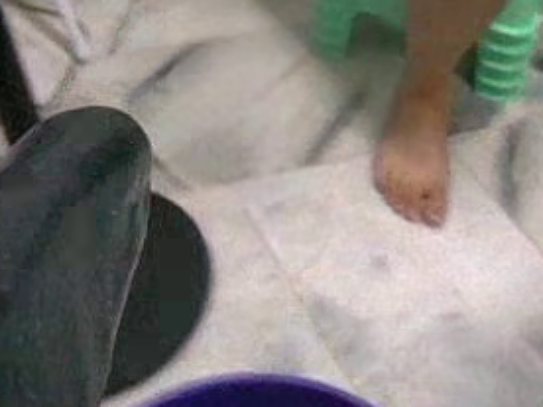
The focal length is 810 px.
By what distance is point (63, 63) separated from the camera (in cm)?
120.9

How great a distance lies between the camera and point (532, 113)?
1.106 metres

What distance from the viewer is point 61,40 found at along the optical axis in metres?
1.248

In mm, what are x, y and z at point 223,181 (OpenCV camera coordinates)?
(-59, -28, 1042)

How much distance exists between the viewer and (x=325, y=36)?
1179mm

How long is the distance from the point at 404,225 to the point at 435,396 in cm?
22.4

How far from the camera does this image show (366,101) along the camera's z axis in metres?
1.144

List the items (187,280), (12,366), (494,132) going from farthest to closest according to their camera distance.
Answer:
(494,132)
(187,280)
(12,366)

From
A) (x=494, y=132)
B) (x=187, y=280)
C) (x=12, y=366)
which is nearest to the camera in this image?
(x=12, y=366)

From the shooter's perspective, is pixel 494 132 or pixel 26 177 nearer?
pixel 26 177

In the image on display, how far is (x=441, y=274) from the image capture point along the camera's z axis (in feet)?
3.075

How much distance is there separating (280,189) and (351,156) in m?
0.112

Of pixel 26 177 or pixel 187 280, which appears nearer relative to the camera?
pixel 26 177

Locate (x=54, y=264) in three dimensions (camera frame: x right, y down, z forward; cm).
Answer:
(-1.9, 0.5, 7.3)

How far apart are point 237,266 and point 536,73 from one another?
1.821ft

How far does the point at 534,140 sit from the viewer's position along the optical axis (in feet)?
3.509

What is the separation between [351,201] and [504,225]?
0.193m

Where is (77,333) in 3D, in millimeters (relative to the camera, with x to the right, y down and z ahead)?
(-18, 12, 80)

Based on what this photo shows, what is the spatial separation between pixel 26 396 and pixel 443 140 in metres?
0.960

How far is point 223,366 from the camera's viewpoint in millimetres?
877

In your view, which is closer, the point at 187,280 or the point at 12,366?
the point at 12,366

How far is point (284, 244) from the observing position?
3.200ft

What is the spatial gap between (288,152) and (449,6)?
324 mm
